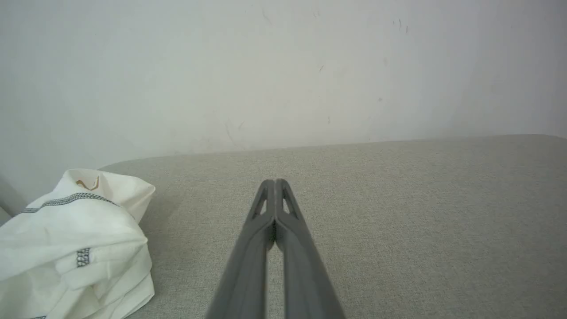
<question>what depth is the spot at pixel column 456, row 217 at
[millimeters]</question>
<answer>267 millimeters</answer>
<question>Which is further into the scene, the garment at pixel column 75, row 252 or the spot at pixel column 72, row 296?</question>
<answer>The spot at pixel column 72, row 296</answer>
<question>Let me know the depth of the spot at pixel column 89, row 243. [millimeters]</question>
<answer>153 millimeters</answer>
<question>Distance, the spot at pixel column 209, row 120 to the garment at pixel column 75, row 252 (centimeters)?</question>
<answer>45.9 centimeters</answer>
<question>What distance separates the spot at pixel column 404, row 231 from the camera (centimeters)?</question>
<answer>25.5 centimeters</answer>
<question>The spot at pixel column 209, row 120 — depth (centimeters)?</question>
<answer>56.5 centimeters</answer>
